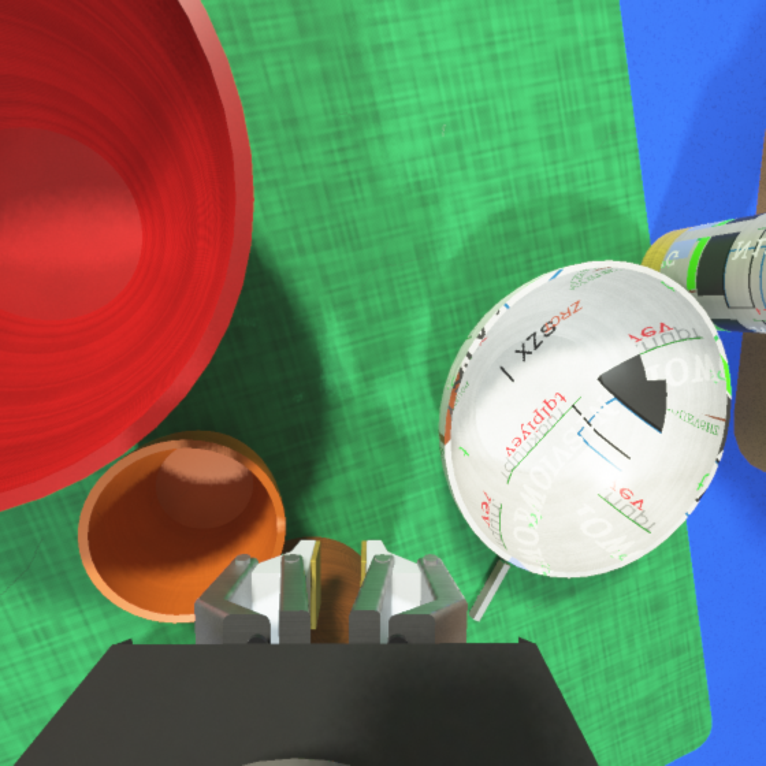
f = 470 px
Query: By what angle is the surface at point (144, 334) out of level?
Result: about 57°
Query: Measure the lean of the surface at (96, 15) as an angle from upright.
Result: about 28°
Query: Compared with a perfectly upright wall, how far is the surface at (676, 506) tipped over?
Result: about 7°
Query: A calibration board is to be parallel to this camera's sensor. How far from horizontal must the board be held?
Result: about 16°
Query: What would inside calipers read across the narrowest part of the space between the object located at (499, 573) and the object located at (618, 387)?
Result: about 3.1 cm
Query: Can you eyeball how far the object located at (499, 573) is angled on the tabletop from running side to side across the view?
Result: about 61°
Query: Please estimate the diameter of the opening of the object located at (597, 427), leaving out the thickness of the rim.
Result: about 14.1 cm
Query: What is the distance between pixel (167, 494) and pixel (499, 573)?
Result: about 18.0 cm
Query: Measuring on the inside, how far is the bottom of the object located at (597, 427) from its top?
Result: about 4.6 cm
